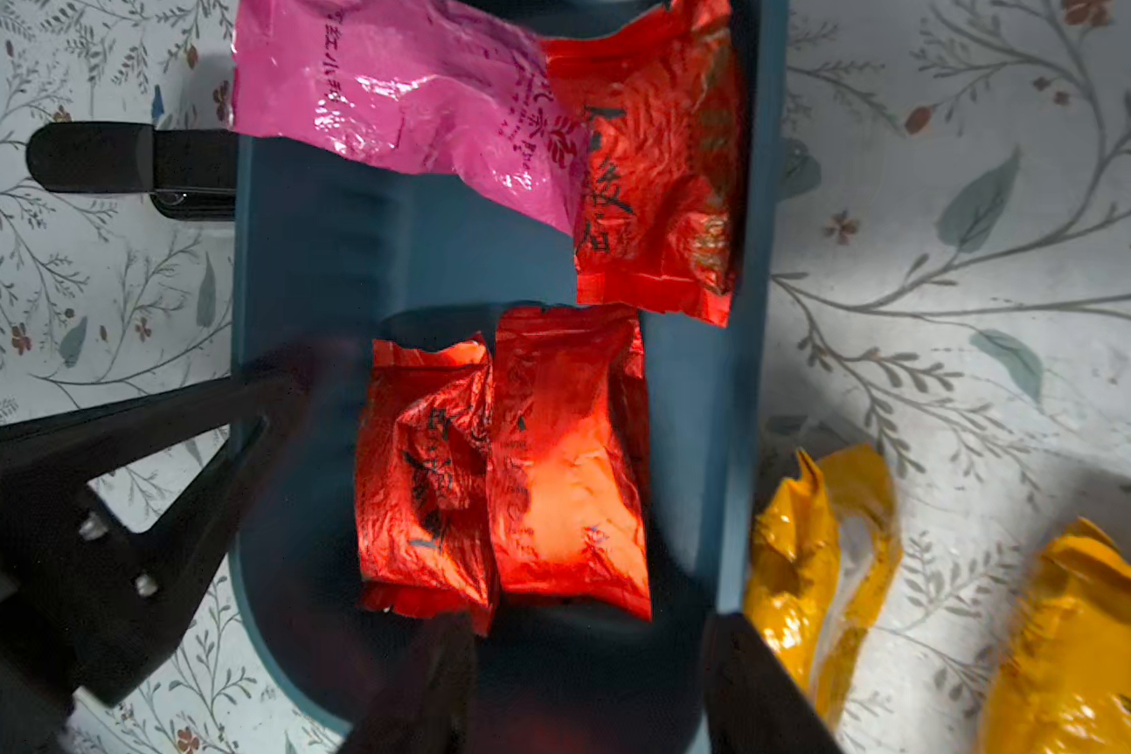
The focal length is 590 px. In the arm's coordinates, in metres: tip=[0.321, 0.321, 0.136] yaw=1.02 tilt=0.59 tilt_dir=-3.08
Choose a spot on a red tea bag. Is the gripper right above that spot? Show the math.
Red tea bag: pixel (423, 538)
Where the gripper would land: (721, 467)
Gap right in the image: about -0.095 m
Gap up in the image: about -0.022 m
Image right, in the arm's axes = (cos(yaw), sin(yaw)) = (cos(1.02), sin(1.02)) = (0.523, 0.852)
Image up, in the arm's axes = (-sin(yaw), cos(yaw)) = (-0.852, 0.523)
Move = gap right * image right + gap up * image up = -0.095 * (0.523, 0.852) + (-0.022) * (-0.852, 0.523) = (-0.031, -0.092) m
Goal = tip + move = (0.321, 0.321) + (-0.031, -0.092) = (0.290, 0.229) m
Distance to move = sqrt((-0.031)^2 + (-0.092)^2) = 0.097 m
Lined up (within 0.02 m)? 0.097 >= 0.02, so no
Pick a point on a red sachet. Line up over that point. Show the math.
Red sachet: pixel (656, 90)
Where the gripper would land: (721, 467)
Gap right in the image: about -0.007 m
Gap up in the image: about 0.106 m
Image right, in the arm's axes = (cos(yaw), sin(yaw)) = (cos(1.02), sin(1.02)) = (0.523, 0.852)
Image up, in the arm's axes = (-sin(yaw), cos(yaw)) = (-0.852, 0.523)
Move = gap right * image right + gap up * image up = -0.007 * (0.523, 0.852) + 0.106 * (-0.852, 0.523) = (-0.094, 0.049) m
Goal = tip + move = (0.321, 0.321) + (-0.094, 0.049) = (0.227, 0.370) m
Distance to move = sqrt((-0.094)^2 + 0.049^2) = 0.106 m
Already lined up (within 0.02 m)? 0.106 >= 0.02, so no
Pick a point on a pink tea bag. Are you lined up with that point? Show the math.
Pink tea bag: pixel (377, 72)
Where the gripper would land: (721, 467)
Gap right in the image: about -0.087 m
Gap up in the image: about 0.115 m
Image right, in the arm's axes = (cos(yaw), sin(yaw)) = (cos(1.02), sin(1.02)) = (0.523, 0.852)
Image up, in the arm's axes = (-sin(yaw), cos(yaw)) = (-0.852, 0.523)
Move = gap right * image right + gap up * image up = -0.087 * (0.523, 0.852) + 0.115 * (-0.852, 0.523) = (-0.143, -0.014) m
Goal = tip + move = (0.321, 0.321) + (-0.143, -0.014) = (0.178, 0.307) m
Distance to move = sqrt((-0.143)^2 + (-0.014)^2) = 0.144 m
Lined up (within 0.02 m)? 0.144 >= 0.02, so no
